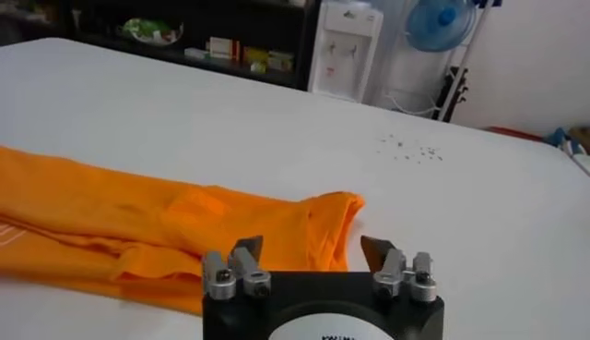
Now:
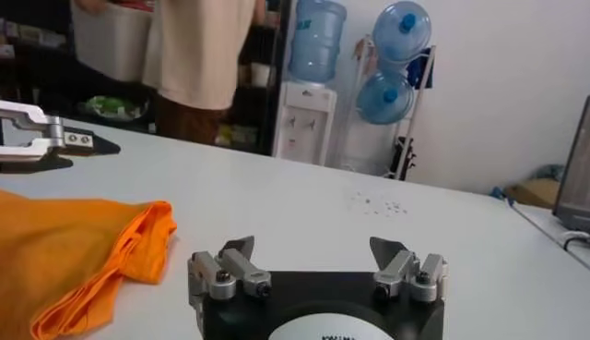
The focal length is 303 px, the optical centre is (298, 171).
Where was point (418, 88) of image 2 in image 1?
[483, 6]
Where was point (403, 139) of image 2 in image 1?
[455, 70]
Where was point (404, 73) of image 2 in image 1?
out of view
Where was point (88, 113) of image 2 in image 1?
[126, 37]
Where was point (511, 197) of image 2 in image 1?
[576, 140]
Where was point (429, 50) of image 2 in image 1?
out of view
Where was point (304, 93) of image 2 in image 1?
[346, 15]
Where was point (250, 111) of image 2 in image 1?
[287, 35]
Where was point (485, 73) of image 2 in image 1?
out of view
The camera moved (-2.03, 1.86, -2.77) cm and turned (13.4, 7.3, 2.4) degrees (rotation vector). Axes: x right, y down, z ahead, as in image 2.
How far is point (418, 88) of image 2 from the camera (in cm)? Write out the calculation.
Match in image 1: (483, 6)
Lens distortion: small
Corrected for the turn = (483, 6) rotated by (-13.4, -7.3, -2.4) degrees = (416, 90)
Parallax in x = 416 − 418 = -2 px, too small to triangulate
Depth by eye ≈ 157.1 cm
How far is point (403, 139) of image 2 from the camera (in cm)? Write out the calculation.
Match in image 1: (455, 70)
Lens distortion: small
Corrected for the turn = (455, 70) rotated by (-13.4, -7.3, -2.4) degrees = (400, 143)
Parallax in y = 143 − 139 = 4 px, too small to triangulate
Depth by eye ≈ 186.8 cm
